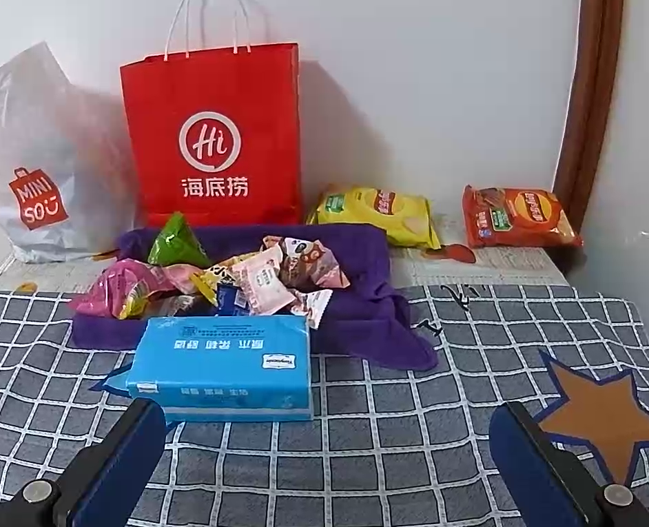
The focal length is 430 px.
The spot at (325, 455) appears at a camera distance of 32 cm.
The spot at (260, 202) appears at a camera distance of 57 cm.
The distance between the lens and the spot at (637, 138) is 49 cm.
